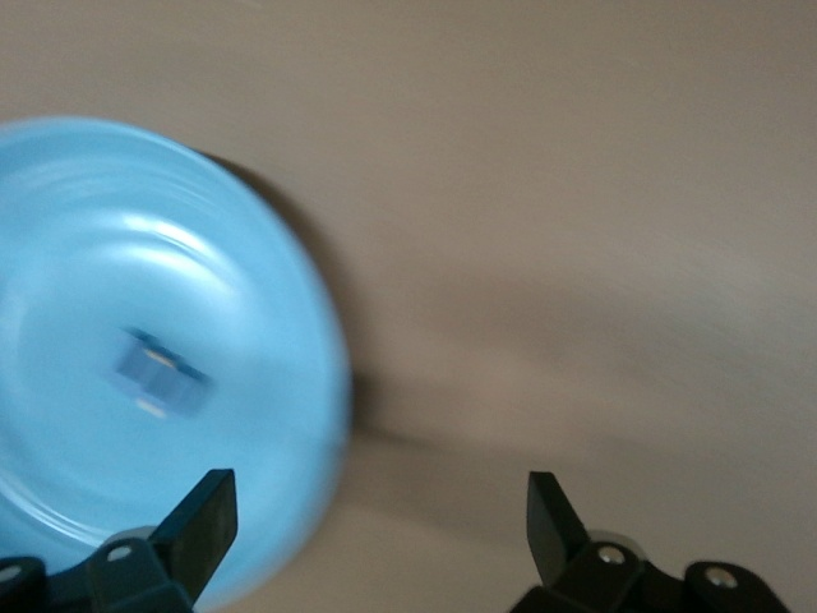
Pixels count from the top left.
Would the blue plate near x=77, y=229 remain out ahead of the end effector after it moves 83 millimetres forward? Format: JSON
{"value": false}
Using the camera on the wrist, should the hand be nudged up or down to point right at the blue plate near x=77, y=229? Format: JSON
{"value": "up"}
If you want to line up with the blue plate near x=77, y=229, is it a left or a right move? Format: JSON
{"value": "left"}
